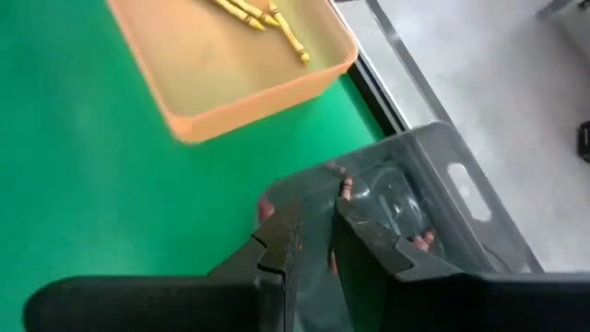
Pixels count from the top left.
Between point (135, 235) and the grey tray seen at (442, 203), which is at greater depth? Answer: The grey tray seen at (442, 203).
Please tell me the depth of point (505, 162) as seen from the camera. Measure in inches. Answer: About 61.5 in.
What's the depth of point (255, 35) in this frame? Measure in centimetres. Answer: About 34.1 cm.
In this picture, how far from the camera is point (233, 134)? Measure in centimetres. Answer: About 29.3 cm.
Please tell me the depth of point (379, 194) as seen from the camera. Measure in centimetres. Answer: About 31.4 cm.
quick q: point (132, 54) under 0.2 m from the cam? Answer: No.
